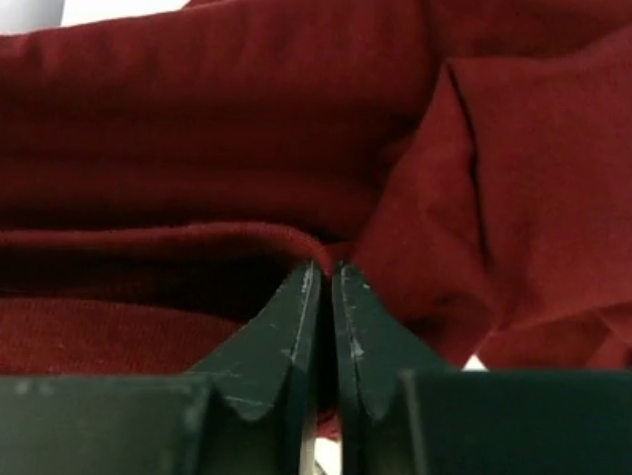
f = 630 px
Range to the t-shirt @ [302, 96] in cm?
Somewhere near 18.3 cm.
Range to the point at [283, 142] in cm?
Somewhere near 18.9 cm.
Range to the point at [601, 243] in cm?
Somewhere near 17.3 cm.
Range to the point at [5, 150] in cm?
Somewhere near 17.1 cm.
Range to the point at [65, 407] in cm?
Somewhere near 3.4 cm.
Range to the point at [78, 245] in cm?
Somewhere near 16.0 cm.
